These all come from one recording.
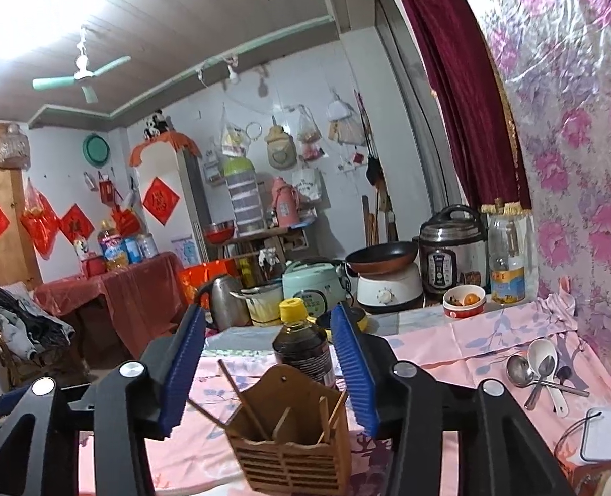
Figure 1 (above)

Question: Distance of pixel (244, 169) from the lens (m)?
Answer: Approx. 2.29 metres.

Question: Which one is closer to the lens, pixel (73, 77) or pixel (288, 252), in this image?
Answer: Pixel (73, 77).

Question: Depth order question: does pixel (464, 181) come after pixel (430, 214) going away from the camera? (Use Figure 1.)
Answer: Nope.

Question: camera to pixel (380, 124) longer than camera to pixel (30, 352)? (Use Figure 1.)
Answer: Yep.

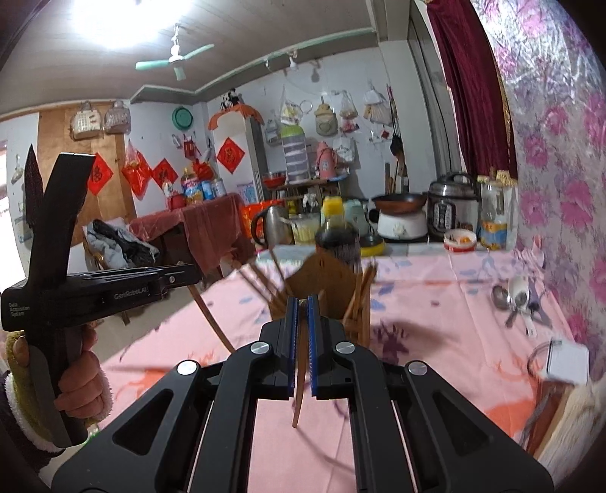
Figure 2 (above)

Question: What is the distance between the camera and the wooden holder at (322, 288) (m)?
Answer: Approx. 0.36 metres.

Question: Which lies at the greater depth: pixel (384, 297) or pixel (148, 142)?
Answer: Pixel (148, 142).

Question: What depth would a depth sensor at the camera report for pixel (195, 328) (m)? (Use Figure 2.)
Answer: Approx. 0.52 metres.

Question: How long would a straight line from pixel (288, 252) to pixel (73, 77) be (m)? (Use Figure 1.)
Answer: Approx. 1.90 metres.

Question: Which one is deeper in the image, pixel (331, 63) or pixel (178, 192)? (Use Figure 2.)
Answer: Pixel (331, 63).

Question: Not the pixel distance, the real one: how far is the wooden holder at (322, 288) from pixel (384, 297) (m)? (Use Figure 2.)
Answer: Approx. 0.23 metres.

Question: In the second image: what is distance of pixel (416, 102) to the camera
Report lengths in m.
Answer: Approx. 1.77 metres.

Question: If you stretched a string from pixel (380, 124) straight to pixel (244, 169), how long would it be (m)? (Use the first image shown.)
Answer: Approx. 1.11 metres.

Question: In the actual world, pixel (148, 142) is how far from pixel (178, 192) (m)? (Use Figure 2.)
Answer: Approx. 1.22 metres.

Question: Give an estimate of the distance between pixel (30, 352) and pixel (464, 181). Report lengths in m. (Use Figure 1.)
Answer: Approx. 2.24 metres.

